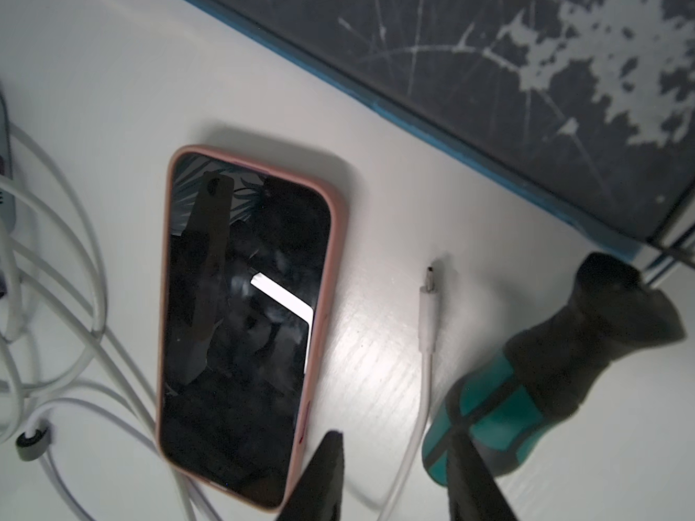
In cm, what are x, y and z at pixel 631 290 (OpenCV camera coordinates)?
(6.7, 0.7, 7.5)

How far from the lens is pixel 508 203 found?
0.12m

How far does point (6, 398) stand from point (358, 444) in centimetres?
22.6

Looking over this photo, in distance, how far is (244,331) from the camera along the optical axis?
15.5 centimetres

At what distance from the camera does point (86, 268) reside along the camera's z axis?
18.8 centimetres

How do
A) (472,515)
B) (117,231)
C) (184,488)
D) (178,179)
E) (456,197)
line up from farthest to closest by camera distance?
1. (184,488)
2. (117,231)
3. (178,179)
4. (456,197)
5. (472,515)

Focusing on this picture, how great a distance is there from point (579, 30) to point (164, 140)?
6.16 inches

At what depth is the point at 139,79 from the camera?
158 mm

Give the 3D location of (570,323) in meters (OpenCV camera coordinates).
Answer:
(0.059, 0.015, 0.086)

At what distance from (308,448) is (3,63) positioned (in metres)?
0.22

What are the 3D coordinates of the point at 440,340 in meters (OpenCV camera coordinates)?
(0.037, 0.029, 0.136)

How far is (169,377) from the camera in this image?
177 millimetres

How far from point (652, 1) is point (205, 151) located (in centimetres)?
13.9

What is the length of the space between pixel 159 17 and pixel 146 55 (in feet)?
0.05

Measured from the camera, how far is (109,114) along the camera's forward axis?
168 mm

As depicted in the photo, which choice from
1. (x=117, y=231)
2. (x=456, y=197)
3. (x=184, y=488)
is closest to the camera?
(x=456, y=197)

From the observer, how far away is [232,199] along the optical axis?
14.3 centimetres

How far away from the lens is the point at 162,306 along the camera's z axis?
167mm

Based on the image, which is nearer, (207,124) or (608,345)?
(608,345)

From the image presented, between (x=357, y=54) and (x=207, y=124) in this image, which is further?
(x=207, y=124)

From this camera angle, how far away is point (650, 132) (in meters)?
0.06

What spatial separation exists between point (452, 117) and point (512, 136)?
0.045 feet

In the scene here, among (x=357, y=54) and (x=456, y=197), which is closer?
(x=357, y=54)
